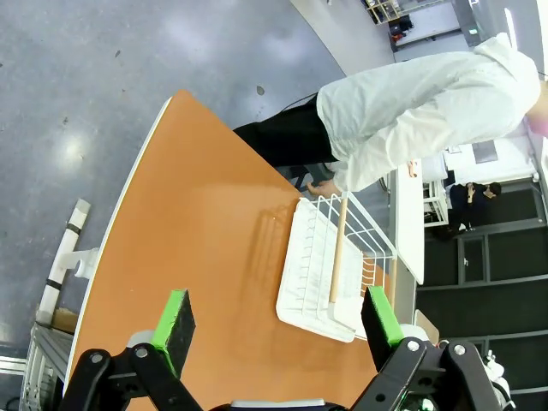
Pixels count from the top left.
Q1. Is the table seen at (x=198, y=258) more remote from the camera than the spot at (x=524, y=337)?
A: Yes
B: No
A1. B

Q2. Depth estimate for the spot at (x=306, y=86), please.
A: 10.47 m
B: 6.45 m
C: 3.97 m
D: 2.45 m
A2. D

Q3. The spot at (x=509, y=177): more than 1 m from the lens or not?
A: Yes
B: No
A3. A

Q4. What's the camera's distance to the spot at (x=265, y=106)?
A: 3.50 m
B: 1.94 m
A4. B

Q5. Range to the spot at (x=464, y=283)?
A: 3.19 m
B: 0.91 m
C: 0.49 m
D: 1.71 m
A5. A

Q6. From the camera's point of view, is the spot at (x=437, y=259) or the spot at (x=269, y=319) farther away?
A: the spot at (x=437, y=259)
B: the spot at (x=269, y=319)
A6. A

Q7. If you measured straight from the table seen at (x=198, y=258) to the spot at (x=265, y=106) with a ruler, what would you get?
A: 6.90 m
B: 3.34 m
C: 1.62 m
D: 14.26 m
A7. C

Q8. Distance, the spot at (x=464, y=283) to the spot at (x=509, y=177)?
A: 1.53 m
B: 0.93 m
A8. A

